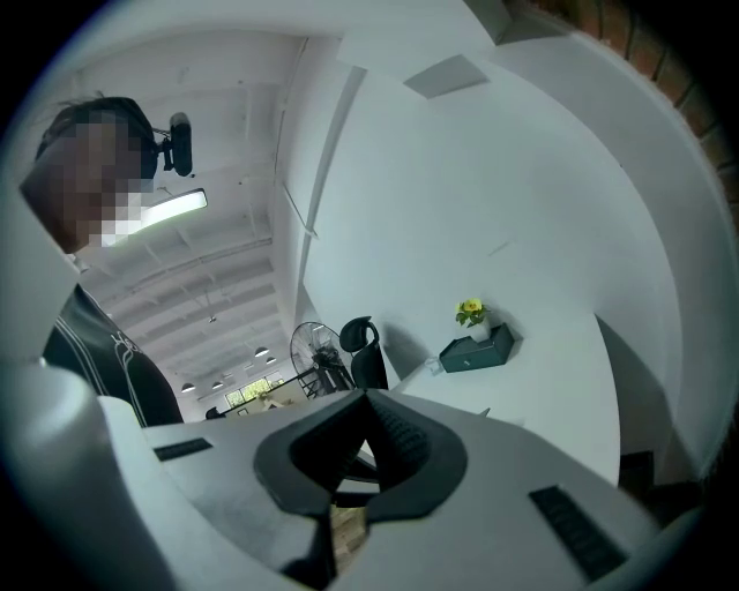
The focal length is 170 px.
**Question:** Distance of the surface at (281, 202) from the lens? Reply in plain English.
**Answer:** 1.81 metres, roughly.

**Question:** Depth-wise, which is further back, the surface at (425, 277) or the surface at (344, 217)? Reply in plain English.
**Answer:** I think the surface at (344, 217).

**Question:** Give the depth of the surface at (253, 170) relative to the camera. Reply in plain English.
**Answer:** Its depth is about 1.54 metres.

**Question:** Which one is deeper in the image, the surface at (209, 286) or the surface at (238, 188)? Reply in plain English.
**Answer:** The surface at (209, 286), I'd say.

**Question:** How long would a straight line from the surface at (281, 202) to the surface at (405, 429) be? Reply in plain English.
**Answer:** Roughly 2.37 metres.

